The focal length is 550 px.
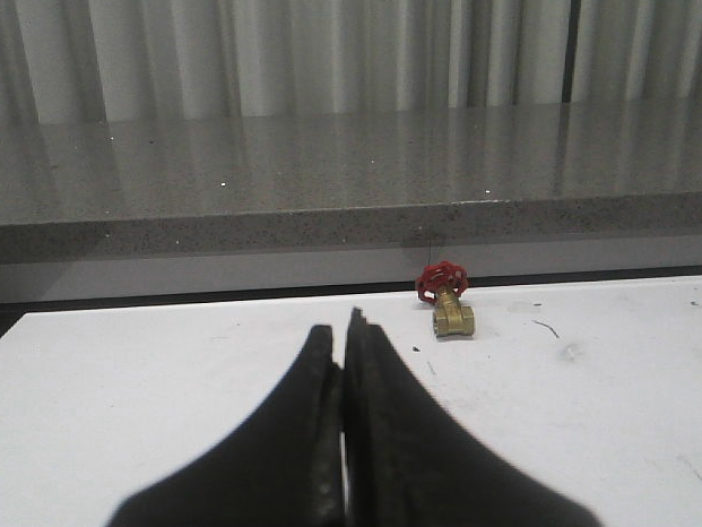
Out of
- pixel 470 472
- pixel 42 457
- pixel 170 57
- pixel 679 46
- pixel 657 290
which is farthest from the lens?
pixel 679 46

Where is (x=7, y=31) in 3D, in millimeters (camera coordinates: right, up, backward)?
(-673, 455, -1070)

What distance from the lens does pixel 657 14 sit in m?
1.15

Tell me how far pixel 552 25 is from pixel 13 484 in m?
1.17

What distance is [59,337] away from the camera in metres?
0.53

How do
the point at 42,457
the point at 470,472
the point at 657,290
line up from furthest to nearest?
the point at 657,290
the point at 42,457
the point at 470,472

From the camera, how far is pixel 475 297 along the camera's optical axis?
570 millimetres

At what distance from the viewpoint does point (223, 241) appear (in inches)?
22.25

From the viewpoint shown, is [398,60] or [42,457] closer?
[42,457]

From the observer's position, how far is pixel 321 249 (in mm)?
574

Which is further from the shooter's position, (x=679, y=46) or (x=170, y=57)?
(x=679, y=46)

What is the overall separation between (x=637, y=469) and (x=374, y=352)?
1.055 feet

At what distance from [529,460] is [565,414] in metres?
0.06

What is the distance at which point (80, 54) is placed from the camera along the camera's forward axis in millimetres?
1099

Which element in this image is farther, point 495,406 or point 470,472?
point 495,406

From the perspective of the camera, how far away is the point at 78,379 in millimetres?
464

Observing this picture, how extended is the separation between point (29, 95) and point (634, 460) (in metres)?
1.22

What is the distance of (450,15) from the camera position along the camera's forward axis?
3.661 feet

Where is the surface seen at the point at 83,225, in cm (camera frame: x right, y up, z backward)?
(-26.5, 3.8, -55.0)

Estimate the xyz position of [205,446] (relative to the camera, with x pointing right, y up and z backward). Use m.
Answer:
(-0.100, -0.124, -0.387)

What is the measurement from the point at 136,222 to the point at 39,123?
2.520 ft

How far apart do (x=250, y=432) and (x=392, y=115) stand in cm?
107.0

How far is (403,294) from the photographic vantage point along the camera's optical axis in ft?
1.92
